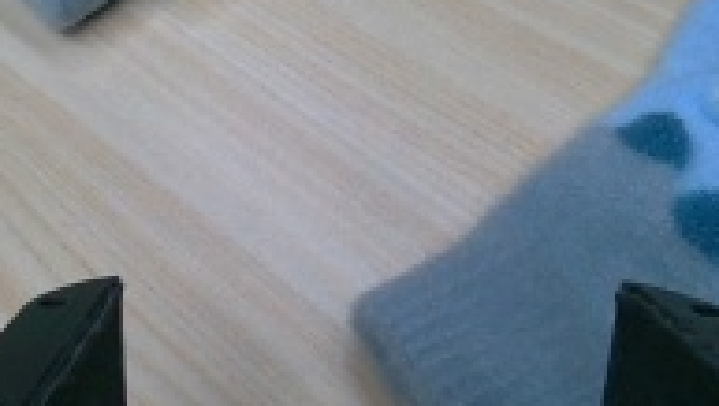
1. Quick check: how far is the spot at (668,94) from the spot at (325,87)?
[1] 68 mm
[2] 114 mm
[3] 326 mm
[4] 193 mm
[1]
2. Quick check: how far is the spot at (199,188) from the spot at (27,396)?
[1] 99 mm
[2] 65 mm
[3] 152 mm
[1]
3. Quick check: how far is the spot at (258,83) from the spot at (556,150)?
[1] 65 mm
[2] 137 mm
[1]
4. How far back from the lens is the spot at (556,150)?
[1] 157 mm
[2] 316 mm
[1]
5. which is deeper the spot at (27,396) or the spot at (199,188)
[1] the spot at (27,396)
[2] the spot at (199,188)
[2]
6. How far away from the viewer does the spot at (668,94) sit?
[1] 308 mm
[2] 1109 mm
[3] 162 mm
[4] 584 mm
[3]
